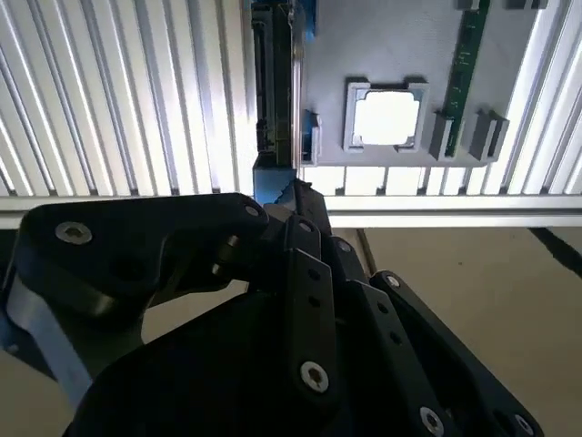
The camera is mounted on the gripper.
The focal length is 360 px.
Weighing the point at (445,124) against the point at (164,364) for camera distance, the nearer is the point at (164,364).
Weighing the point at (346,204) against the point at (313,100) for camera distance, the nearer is the point at (313,100).
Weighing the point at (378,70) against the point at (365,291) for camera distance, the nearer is the point at (365,291).
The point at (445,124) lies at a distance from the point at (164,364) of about twenty-eight centimetres.
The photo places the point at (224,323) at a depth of eight centimetres.
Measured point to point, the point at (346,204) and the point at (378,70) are thirteen centimetres apart.
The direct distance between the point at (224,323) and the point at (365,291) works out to four centimetres.
